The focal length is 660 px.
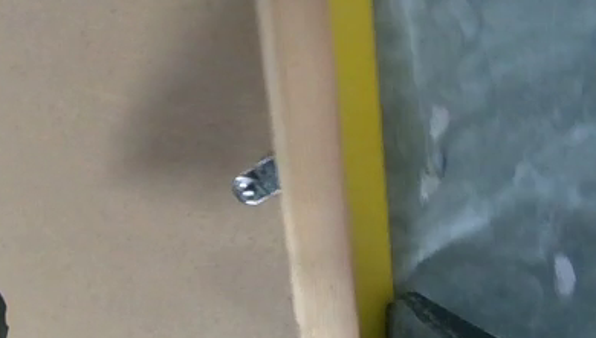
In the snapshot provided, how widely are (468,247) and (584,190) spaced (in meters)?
0.025

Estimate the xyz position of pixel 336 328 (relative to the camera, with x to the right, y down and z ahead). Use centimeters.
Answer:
(0.9, 3.6, 15.1)

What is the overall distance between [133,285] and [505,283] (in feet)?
0.342

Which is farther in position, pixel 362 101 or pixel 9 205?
pixel 9 205

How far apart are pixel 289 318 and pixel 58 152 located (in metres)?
0.084

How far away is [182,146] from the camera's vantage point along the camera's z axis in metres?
0.168

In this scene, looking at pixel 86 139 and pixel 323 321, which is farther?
pixel 86 139

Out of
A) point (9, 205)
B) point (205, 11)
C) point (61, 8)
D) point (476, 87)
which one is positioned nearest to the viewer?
point (476, 87)

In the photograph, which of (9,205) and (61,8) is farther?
(9,205)

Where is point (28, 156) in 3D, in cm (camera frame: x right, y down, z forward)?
(-8.3, -0.4, 19.7)

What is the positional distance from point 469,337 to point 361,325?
0.040 meters

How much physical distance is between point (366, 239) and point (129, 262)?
0.255 feet

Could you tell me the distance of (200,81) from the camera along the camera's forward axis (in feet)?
0.523

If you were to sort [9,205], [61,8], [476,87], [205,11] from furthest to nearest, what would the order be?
1. [9,205]
2. [61,8]
3. [205,11]
4. [476,87]

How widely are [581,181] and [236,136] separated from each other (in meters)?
0.074

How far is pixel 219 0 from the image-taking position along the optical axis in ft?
0.495

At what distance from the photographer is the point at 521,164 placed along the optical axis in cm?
13.3

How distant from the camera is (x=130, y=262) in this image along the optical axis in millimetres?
189

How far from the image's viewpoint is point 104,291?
198 millimetres

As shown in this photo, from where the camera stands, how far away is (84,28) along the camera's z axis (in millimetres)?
172

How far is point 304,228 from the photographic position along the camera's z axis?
14.8 cm

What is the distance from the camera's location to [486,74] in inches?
5.19

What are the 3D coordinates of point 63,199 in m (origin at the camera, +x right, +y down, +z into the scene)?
(-0.071, 0.009, 0.195)
